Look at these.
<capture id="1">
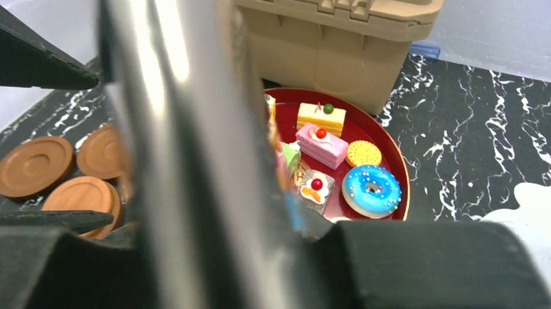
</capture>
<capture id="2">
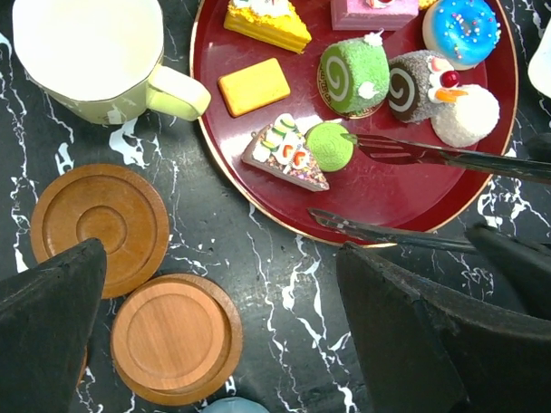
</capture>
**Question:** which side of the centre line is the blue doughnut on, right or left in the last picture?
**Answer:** right

